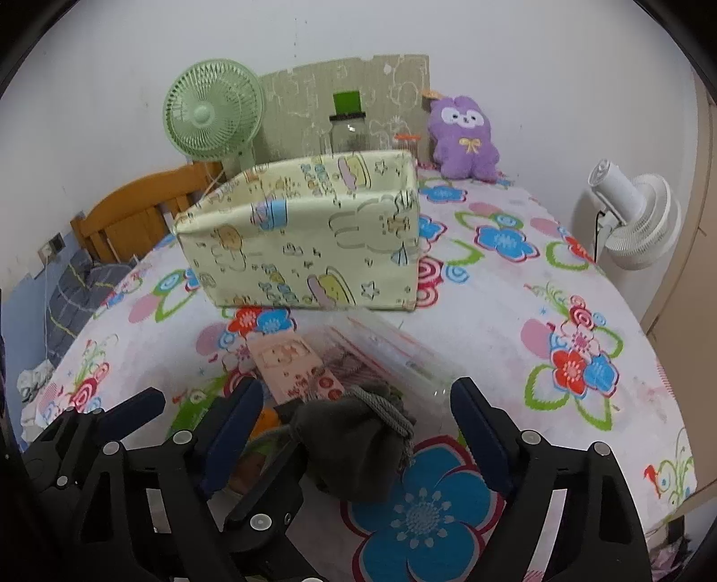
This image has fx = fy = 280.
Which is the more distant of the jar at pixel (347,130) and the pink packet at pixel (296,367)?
jar

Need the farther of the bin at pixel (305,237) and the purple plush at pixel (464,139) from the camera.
purple plush

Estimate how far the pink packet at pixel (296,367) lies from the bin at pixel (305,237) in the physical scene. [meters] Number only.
0.087

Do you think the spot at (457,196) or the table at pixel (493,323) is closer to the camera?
table at pixel (493,323)

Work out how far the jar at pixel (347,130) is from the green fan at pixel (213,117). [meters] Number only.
0.255

